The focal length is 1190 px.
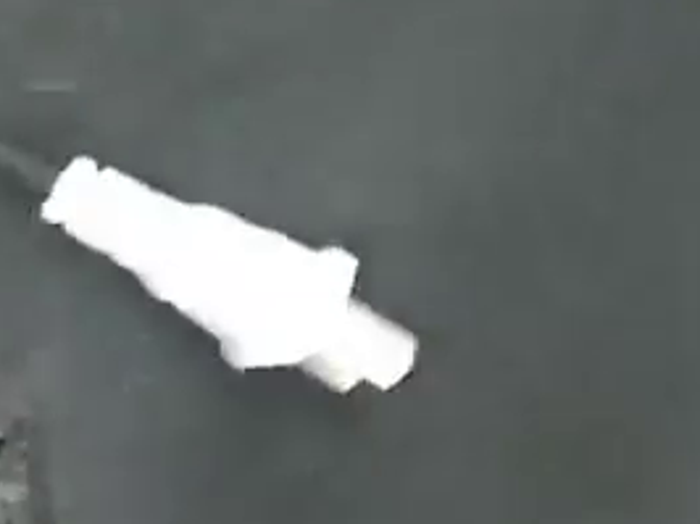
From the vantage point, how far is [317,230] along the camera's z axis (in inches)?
6.95

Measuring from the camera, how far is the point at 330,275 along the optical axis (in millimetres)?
171

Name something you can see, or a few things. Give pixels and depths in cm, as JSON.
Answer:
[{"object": "slim plug", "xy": [225, 280], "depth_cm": 16.4}]

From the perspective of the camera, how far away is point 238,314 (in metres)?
0.166

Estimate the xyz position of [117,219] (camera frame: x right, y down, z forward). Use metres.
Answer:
(-0.031, -0.006, 0.160)

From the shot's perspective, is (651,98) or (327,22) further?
(651,98)

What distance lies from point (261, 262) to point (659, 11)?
0.242ft

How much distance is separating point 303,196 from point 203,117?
19mm

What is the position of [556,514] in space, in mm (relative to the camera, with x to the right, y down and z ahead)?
(34, 42, 207)

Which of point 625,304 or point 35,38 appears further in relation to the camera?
point 625,304

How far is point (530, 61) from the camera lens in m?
0.185

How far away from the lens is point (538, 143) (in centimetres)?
18.9

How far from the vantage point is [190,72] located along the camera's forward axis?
163 millimetres

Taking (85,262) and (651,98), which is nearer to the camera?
(85,262)

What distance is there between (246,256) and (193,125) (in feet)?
0.065

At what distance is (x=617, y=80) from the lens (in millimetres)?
192

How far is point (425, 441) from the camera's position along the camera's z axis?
19.2 centimetres
